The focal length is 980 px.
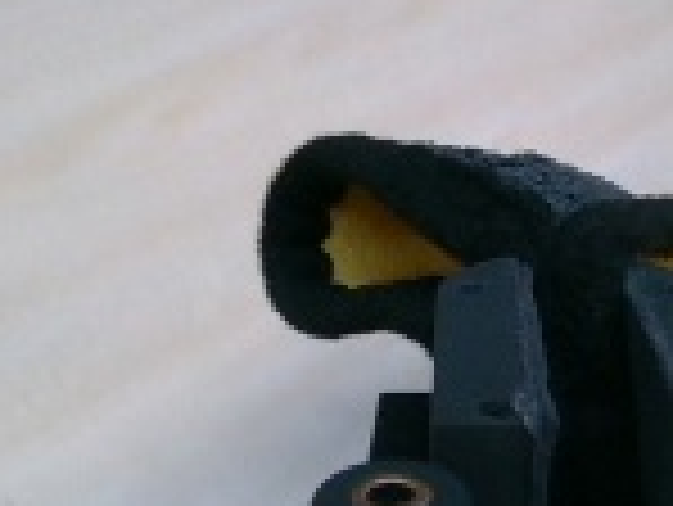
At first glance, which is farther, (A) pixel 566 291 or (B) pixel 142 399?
(B) pixel 142 399

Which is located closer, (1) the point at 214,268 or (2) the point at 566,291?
(2) the point at 566,291

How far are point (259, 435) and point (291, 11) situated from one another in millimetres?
169

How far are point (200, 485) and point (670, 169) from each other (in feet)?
0.544

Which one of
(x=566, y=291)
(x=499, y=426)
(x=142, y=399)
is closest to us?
(x=499, y=426)

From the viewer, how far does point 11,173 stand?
0.923 feet

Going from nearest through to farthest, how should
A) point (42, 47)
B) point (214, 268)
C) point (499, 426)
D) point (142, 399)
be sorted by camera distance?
point (499, 426)
point (142, 399)
point (214, 268)
point (42, 47)

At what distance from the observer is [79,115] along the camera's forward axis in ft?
0.984

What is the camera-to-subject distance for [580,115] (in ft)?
0.993

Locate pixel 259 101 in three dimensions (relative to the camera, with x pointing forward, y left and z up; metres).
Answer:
(0.305, 0.022, 0.046)

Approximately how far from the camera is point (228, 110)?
0.302m

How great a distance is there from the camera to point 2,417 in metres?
0.227

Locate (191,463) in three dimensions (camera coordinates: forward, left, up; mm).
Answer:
(218, 30, -46)

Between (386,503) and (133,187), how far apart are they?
0.218 meters

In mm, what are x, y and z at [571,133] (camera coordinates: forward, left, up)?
(296, -73, 37)

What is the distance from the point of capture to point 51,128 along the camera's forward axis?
29.6 centimetres

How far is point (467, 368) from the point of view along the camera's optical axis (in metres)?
0.082

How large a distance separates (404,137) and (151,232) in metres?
0.079

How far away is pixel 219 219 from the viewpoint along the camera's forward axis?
0.885 feet

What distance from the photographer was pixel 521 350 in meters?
0.083

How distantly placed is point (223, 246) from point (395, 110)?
75 millimetres

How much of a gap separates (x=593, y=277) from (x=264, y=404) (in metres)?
0.139
